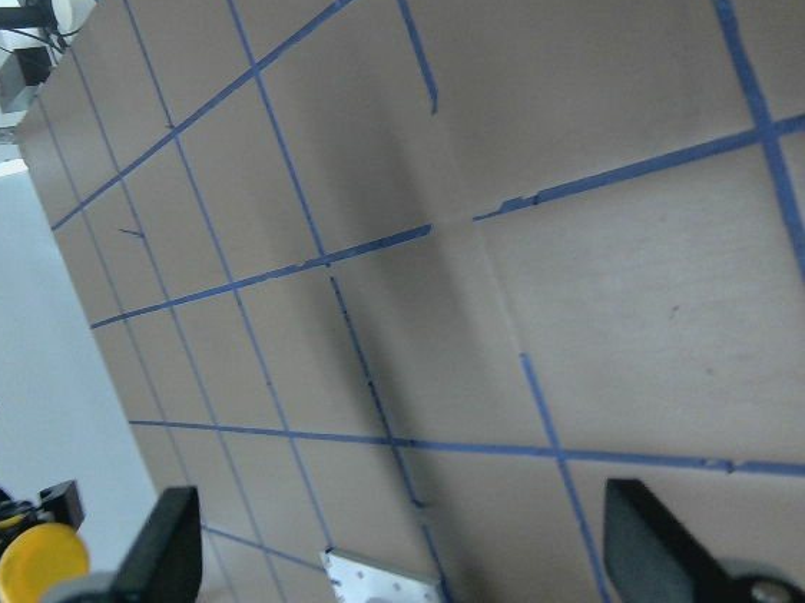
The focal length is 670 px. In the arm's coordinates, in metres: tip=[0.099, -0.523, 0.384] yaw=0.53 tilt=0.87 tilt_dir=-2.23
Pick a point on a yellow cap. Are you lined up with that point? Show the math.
Yellow cap: at (32, 560)
Spot straight below the gripper: right of the image
Gap right in the image: about -0.194 m
Gap up in the image: about -0.134 m
Image right, in the arm's axes = (cos(yaw), sin(yaw)) = (cos(0.53), sin(0.53)) = (0.863, 0.506)
Image up, in the arm's axes = (-sin(yaw), cos(yaw)) = (-0.506, 0.863)
Move = gap right * image right + gap up * image up = -0.194 * (0.863, 0.506) + (-0.134) * (-0.506, 0.863) = (-0.100, -0.214) m
Goal = tip + move = (0.099, -0.523) + (-0.100, -0.214) = (-0.001, -0.737) m
Distance to move = sqrt((-0.100)^2 + (-0.214)^2) = 0.236 m
Lined up (within 0.02 m)? 0.236 >= 0.02, so no
